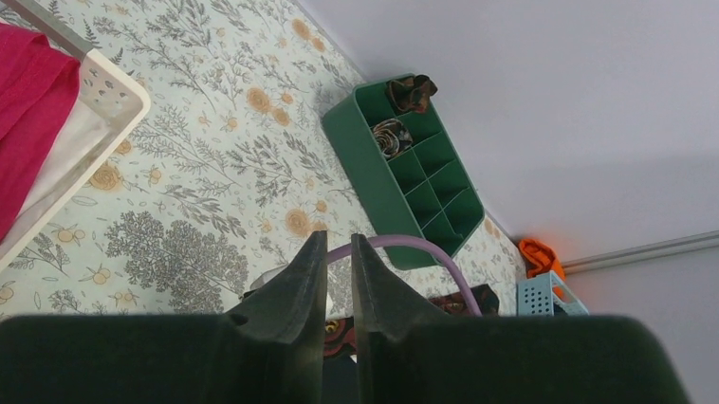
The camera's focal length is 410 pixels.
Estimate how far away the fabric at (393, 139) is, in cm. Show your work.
Physical span ≈ 5.9 cm
Endpoints: (385, 121), (400, 153)
Apparent span = √((400 − 385)² + (153 − 121)²) = 35 px
Distance = focal length × physical span ÷ apparent span = 410 × 5.9 ÷ 35 = 69.1 cm
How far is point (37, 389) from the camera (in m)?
0.03
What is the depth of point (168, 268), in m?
0.41
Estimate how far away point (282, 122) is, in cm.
59.3
